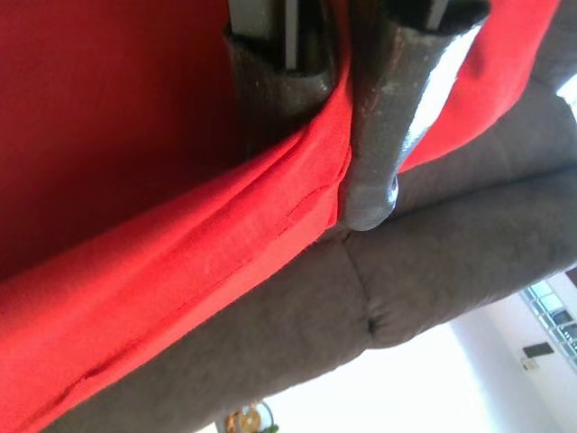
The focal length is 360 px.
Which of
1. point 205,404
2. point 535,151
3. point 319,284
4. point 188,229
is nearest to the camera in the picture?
point 188,229

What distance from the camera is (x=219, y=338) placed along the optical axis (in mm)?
518

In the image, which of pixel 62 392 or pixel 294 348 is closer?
pixel 62 392

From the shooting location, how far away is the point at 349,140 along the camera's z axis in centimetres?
6.1

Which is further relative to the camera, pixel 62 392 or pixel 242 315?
pixel 242 315

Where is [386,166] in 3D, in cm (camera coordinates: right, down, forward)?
(1.7, -1.0, 6.3)

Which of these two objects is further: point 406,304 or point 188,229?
point 406,304

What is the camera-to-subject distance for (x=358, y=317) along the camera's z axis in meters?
0.606

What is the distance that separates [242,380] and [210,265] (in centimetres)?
51.6

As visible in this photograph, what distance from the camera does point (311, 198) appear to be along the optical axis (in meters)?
0.065

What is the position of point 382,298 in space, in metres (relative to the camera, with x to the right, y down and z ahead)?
(0.164, 0.136, 0.630)

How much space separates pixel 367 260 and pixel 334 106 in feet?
2.012

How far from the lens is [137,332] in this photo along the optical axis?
0.062 m

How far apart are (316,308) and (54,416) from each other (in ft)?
1.732

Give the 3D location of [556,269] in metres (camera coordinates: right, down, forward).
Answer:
(0.547, 0.098, 0.723)

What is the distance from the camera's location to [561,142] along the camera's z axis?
2.752 ft

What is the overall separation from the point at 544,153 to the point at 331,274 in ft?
2.044

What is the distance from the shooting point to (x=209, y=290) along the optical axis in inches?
2.54

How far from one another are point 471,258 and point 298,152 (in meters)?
0.696

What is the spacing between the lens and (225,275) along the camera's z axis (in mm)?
64

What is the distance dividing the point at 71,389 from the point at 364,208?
2.61 inches

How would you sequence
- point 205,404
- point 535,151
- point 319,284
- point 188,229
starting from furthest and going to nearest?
point 535,151, point 319,284, point 205,404, point 188,229

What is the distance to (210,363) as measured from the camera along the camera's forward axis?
0.507 m
